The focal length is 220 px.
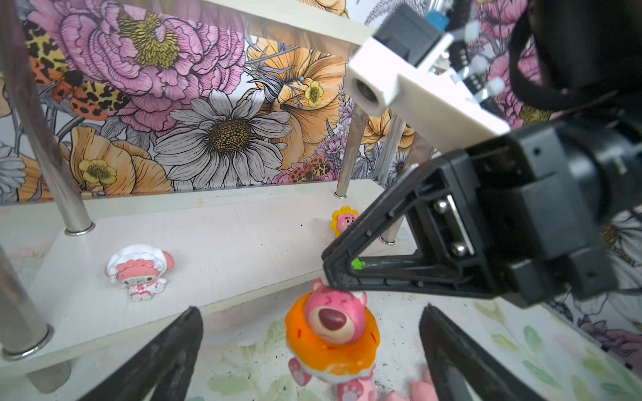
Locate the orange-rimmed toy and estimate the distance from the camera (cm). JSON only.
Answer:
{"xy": [333, 322], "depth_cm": 12.1}

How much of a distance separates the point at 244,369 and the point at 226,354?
3.0 cm

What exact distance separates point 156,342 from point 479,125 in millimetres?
157

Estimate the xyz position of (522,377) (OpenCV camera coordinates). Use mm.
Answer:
(301, 248, 323)

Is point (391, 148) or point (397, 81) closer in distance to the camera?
point (397, 81)

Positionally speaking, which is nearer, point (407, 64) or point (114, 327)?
point (407, 64)

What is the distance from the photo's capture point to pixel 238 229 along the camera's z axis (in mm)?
380

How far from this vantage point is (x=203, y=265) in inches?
12.05

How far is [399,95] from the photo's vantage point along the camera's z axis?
131mm

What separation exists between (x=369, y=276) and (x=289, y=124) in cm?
57.6

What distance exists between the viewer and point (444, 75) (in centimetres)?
12.9

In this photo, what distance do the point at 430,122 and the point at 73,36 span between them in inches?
23.34

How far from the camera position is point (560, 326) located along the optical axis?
1.362ft

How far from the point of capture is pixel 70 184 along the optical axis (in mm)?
290

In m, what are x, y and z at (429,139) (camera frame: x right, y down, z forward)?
(0.073, -0.031, 0.140)

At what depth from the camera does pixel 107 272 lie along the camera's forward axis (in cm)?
22.3

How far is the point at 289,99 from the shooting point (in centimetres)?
61.3

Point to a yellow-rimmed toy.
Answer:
(343, 221)

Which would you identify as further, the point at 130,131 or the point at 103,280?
the point at 130,131
